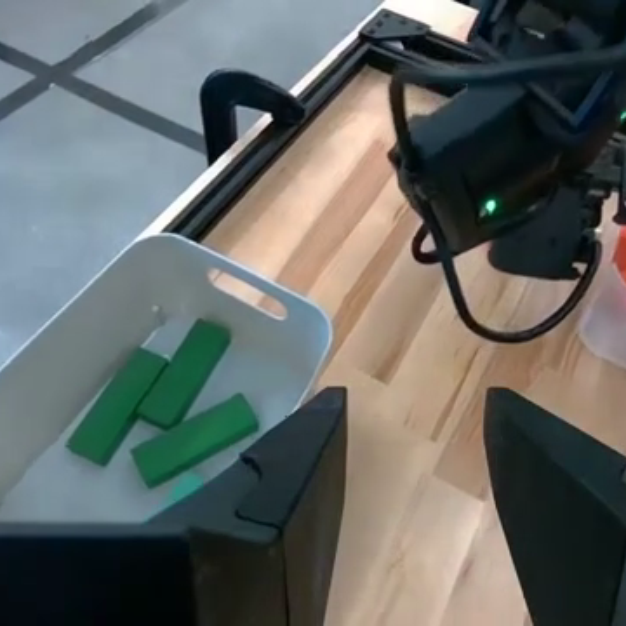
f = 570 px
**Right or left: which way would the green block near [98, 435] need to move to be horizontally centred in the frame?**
right

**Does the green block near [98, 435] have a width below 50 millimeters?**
yes

